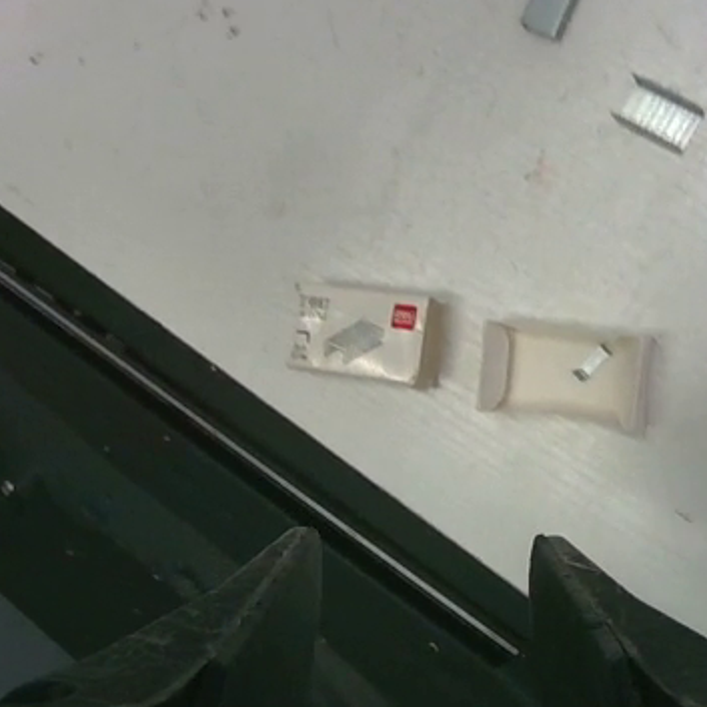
Tell me the actual length of the small white staple box. Measure in mm.

~50 mm

Camera distance of the small white staple box (mm)?

~269 mm

What's the grasp width for the small white staple box (mm)?

~30 mm

